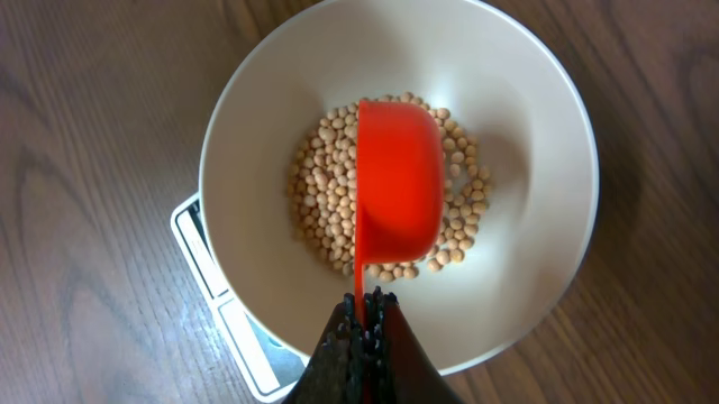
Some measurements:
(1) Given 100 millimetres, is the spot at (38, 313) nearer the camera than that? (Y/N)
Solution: N.
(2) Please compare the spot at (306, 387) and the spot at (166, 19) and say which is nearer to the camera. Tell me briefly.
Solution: It's the spot at (306, 387).
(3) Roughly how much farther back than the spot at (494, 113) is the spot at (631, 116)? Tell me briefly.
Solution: 40 millimetres behind.
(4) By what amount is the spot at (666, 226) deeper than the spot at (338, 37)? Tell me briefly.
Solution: 45 millimetres more distance.
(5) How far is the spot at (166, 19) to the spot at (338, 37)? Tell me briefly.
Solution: They're about 198 millimetres apart.
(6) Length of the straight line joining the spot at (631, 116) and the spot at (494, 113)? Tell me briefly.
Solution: ~110 millimetres
